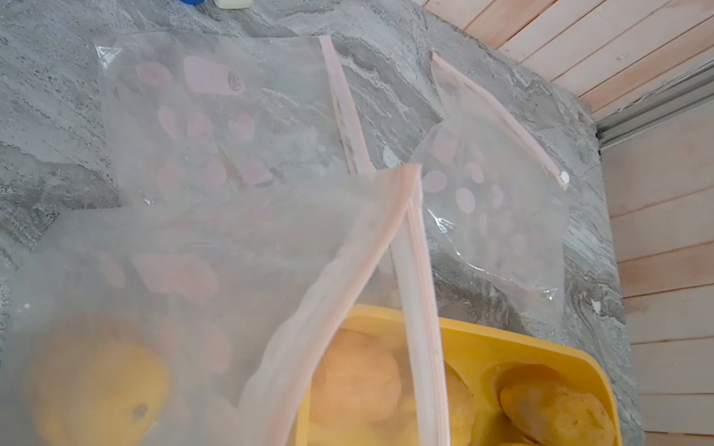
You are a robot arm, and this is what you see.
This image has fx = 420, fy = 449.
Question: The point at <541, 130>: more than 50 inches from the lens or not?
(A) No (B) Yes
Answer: A

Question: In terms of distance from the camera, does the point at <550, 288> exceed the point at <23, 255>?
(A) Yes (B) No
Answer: A

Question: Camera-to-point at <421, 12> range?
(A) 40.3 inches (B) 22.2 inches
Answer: B

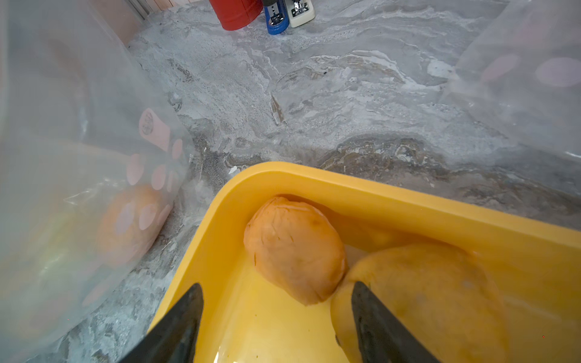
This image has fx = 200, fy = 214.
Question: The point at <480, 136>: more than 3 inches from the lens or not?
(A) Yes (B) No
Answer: A

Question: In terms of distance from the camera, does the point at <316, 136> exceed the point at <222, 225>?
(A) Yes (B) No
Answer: A

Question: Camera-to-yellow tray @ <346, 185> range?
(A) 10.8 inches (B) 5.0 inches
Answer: B

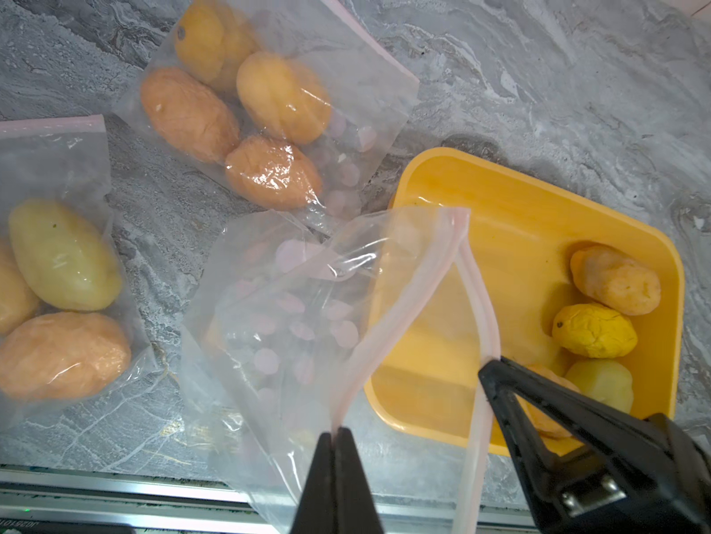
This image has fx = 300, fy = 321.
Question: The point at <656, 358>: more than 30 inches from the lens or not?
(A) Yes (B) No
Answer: B

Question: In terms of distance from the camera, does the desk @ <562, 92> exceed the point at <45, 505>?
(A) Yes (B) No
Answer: A

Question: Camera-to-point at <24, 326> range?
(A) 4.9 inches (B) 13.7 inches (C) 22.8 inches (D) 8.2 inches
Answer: D

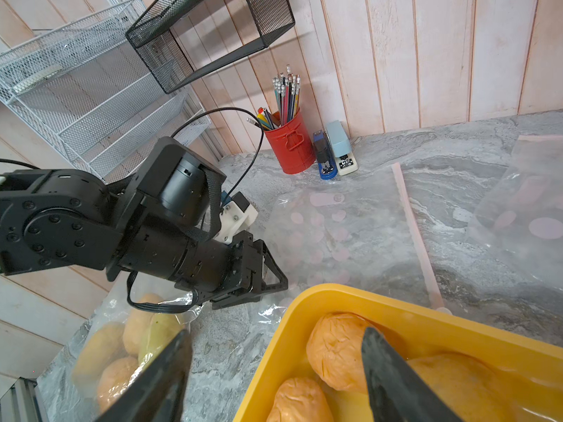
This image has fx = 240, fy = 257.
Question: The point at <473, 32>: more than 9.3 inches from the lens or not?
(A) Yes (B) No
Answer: A

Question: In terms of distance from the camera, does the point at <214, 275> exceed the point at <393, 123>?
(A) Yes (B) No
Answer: B

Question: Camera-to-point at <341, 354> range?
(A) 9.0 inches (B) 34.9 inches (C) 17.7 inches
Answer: A

